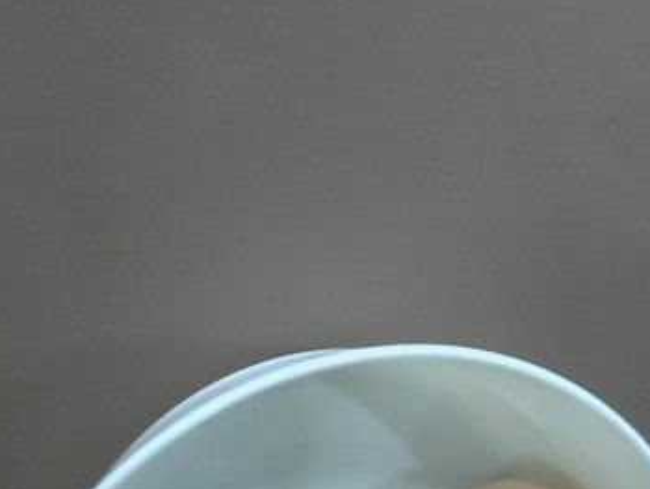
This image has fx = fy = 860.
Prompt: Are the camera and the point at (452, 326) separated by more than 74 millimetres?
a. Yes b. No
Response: a

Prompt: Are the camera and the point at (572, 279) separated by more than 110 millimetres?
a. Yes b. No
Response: a

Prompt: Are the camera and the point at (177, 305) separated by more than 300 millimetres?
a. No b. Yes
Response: a

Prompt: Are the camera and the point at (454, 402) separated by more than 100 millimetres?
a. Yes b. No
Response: a

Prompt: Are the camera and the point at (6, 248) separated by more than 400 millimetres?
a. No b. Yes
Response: a

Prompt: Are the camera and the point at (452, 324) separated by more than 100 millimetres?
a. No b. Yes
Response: b

